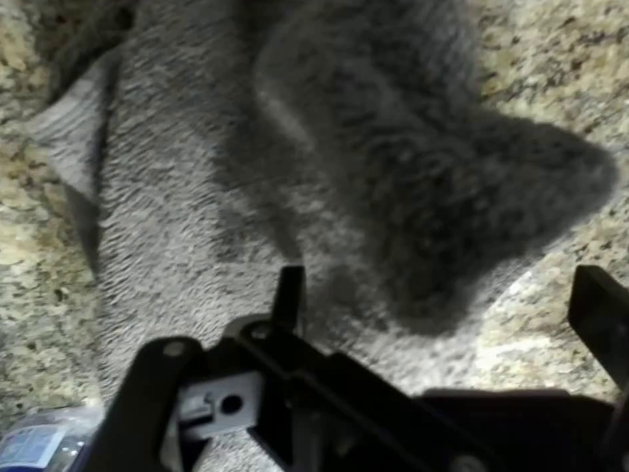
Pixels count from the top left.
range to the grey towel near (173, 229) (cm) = 20.2
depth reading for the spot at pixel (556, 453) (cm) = 7.9
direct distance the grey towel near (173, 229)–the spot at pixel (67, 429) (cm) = 22.2
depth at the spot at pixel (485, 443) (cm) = 7.9
